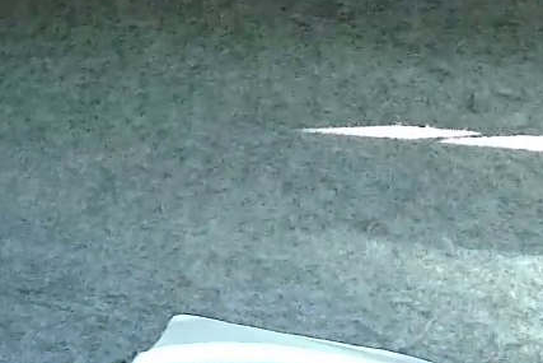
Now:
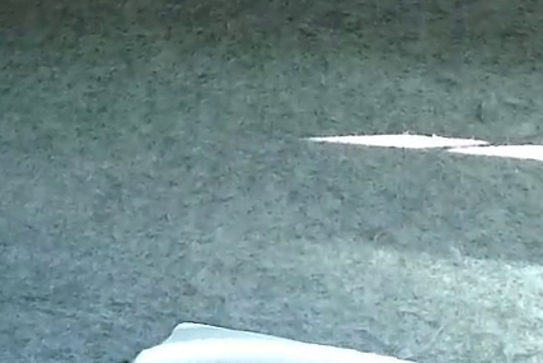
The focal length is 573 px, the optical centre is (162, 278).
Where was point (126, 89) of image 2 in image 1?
[119, 81]
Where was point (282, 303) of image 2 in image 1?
[277, 294]
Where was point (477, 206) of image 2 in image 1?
[470, 197]
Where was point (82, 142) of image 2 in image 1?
[75, 134]
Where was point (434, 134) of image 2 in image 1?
[427, 125]
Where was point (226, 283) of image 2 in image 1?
[221, 275]
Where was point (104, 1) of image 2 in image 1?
out of view
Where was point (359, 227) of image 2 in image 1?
[352, 218]
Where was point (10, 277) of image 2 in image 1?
[5, 270]
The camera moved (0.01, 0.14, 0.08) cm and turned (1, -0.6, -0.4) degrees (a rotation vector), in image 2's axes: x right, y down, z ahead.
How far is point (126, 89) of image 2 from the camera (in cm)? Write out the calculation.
In image 1: (119, 81)
Lens distortion: small
Corrected for the turn = (119, 81) rotated by (-1, 0.6, 0.4) degrees = (127, 92)
Parallax in y = 92 - 89 = 3 px, too small to triangulate
Depth ≈ 36.3 cm
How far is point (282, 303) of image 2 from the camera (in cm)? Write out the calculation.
In image 1: (277, 294)
Lens distortion: small
Corrected for the turn = (277, 294) rotated by (-1, 0.6, 0.4) degrees = (283, 305)
Parallax in y = 305 - 303 = 2 px, too small to triangulate
Depth ≈ 30.1 cm
